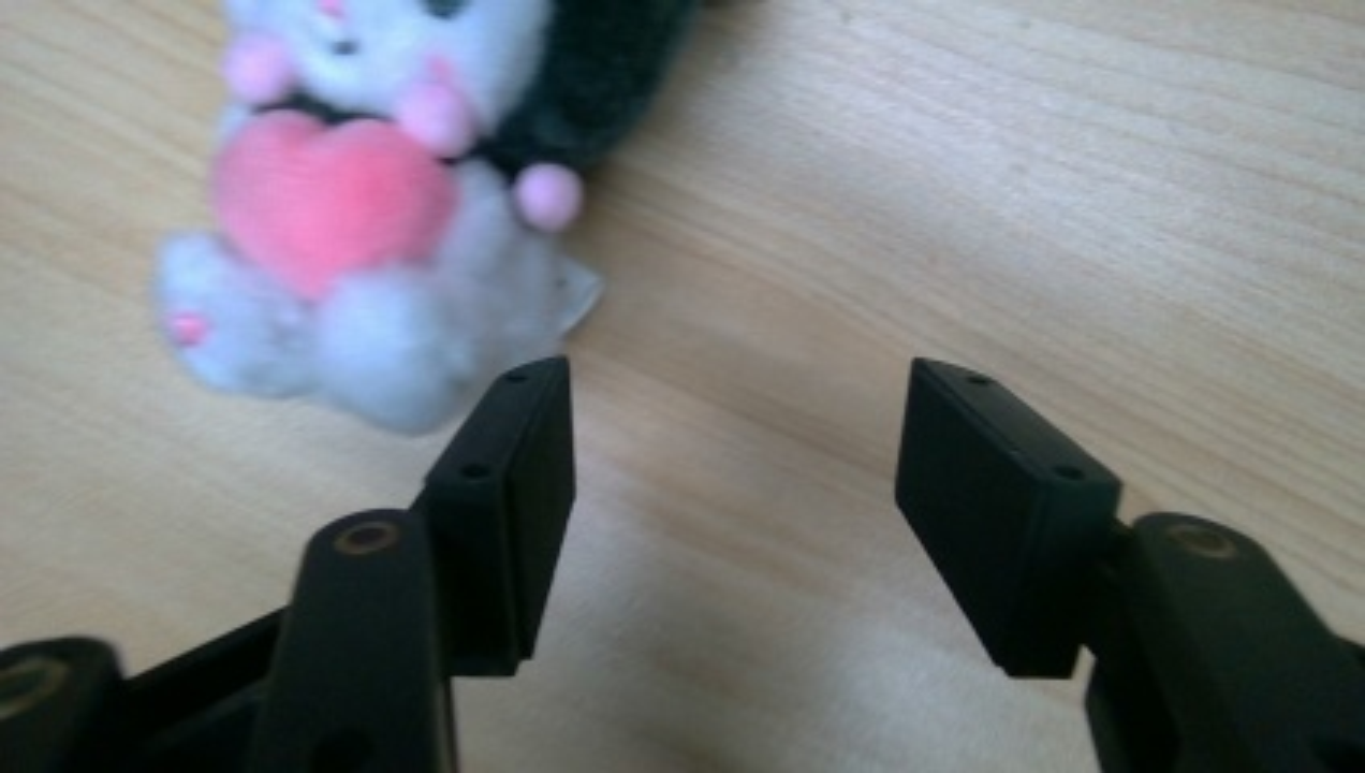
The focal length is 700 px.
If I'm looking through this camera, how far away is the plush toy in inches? 3.7 in.
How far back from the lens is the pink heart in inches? 3.6 in.
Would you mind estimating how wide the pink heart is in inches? 1.2 in.
